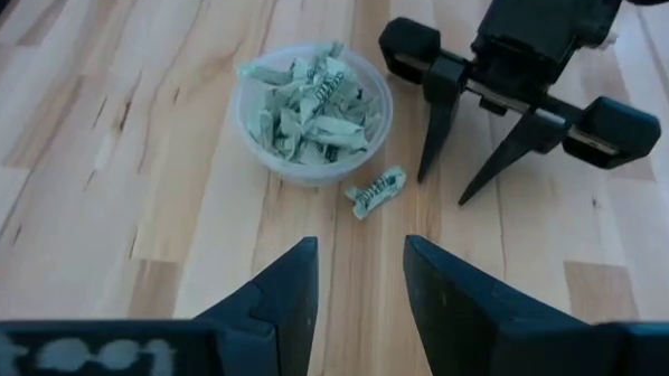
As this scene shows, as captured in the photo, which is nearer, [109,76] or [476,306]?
[476,306]

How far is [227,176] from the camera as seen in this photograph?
10.69 inches

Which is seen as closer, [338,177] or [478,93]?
[338,177]

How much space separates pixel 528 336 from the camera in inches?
2.03

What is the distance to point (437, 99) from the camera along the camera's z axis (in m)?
0.27

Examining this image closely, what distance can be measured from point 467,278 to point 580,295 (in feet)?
0.75

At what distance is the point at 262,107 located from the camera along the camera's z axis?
238 millimetres

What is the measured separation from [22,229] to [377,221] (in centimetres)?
24.6

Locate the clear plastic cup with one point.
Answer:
[312, 107]

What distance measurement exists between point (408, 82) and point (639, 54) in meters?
0.24

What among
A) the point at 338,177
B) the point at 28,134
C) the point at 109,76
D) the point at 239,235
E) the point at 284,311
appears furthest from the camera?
the point at 109,76

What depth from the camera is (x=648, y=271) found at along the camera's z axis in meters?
0.26

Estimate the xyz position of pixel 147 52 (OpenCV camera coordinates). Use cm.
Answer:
(-16.7, -12.1, 31.9)

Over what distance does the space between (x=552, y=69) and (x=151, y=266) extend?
279 millimetres

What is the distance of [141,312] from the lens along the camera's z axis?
22.7 centimetres

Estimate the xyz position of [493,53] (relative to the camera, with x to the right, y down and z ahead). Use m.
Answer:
(0.103, -0.087, 0.234)

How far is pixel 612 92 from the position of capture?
33.1cm

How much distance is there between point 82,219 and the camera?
0.25m
